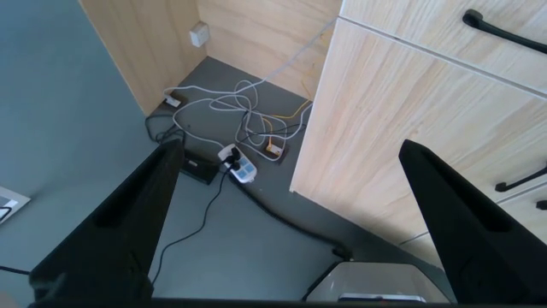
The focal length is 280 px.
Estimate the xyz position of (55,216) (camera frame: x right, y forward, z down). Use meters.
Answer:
(-0.693, 0.895, 0.183)

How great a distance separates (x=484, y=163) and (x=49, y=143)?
1.294 meters

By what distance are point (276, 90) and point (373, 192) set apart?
624mm

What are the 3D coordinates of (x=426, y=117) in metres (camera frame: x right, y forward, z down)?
(0.265, 0.471, -0.071)

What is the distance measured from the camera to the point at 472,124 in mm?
441

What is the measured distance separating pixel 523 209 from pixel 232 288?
0.736 meters

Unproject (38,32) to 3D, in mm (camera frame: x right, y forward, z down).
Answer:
(-1045, 1250, -573)

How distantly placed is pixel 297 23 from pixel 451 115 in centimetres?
62.1

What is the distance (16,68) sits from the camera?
1.154 meters

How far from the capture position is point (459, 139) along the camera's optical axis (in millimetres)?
476

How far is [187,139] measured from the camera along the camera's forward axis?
3.508ft

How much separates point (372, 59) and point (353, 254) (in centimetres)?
67.8

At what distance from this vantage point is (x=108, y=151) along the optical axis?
1.012 metres

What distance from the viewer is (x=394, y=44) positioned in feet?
1.307

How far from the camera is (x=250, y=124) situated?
1.091 m

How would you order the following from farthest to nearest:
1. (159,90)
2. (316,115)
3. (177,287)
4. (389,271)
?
(159,90) → (177,287) → (389,271) → (316,115)

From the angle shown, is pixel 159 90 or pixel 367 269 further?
pixel 159 90

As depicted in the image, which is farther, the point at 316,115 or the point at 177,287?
the point at 177,287

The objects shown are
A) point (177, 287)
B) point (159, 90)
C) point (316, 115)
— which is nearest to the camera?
point (316, 115)

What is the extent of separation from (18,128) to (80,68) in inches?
13.25

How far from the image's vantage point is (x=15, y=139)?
1.006m

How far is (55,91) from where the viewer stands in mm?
1115
